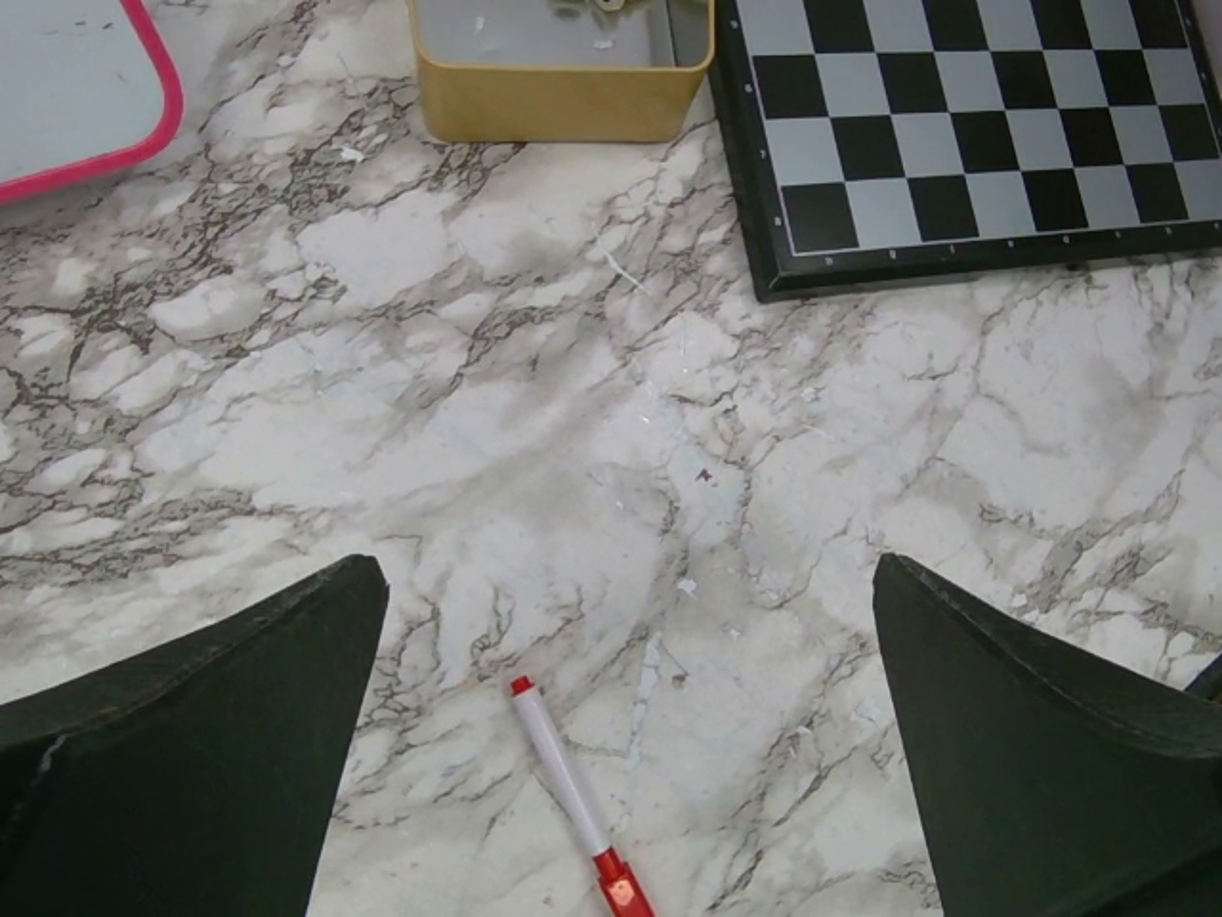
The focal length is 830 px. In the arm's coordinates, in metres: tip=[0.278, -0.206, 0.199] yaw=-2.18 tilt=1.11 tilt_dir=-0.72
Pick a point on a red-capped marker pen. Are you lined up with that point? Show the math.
Red-capped marker pen: pixel (566, 784)
Where the gripper would land if lowered straight down: (536, 617)
Offset right in the picture: about 0.013 m
Offset up in the picture: about -0.062 m
Picture right, in the arm's axes = (cos(yaw), sin(yaw)) = (cos(-2.18), sin(-2.18)) = (-0.572, -0.820)
Picture up, in the arm's axes = (-sin(yaw), cos(yaw)) = (0.820, -0.572)
Move = offset right * picture right + offset up * picture up = 0.013 * (-0.572, -0.820) + (-0.062) * (0.820, -0.572) = (-0.058, 0.025) m
New position = tip + move = (0.278, -0.206) + (-0.058, 0.025) = (0.220, -0.181) m
Distance to move = sqrt((-0.058)^2 + 0.025^2) = 0.063 m
Lined up (within 0.02 m)? 0.063 >= 0.02, so no
